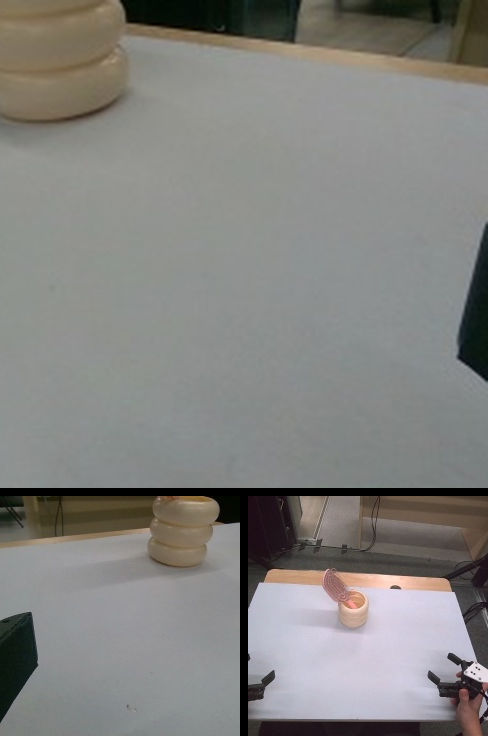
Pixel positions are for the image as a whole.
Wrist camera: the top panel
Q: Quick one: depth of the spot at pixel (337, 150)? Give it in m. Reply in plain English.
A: The spot at pixel (337, 150) sits about 0.322 m away.
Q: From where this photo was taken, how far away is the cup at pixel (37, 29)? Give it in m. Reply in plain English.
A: The cup at pixel (37, 29) sits about 0.315 m away.
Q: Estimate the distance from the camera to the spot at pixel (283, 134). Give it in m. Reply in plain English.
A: 0.339 m.
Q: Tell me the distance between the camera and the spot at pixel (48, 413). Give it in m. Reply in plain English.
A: It's roughly 0.166 m from the lens.
